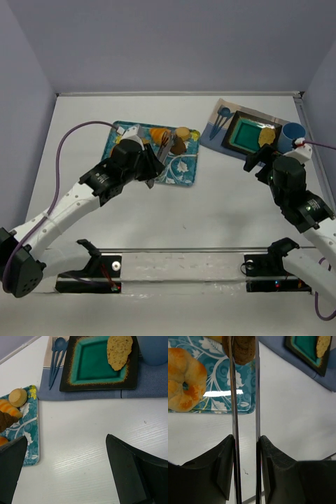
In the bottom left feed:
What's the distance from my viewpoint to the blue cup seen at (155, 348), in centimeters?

26.8

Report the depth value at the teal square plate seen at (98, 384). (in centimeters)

35.8

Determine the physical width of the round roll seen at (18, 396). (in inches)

2.6

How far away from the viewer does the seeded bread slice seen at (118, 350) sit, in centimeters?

34.5

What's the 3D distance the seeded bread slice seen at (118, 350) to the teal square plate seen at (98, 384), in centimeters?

9.8

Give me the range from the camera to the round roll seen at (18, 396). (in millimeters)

451

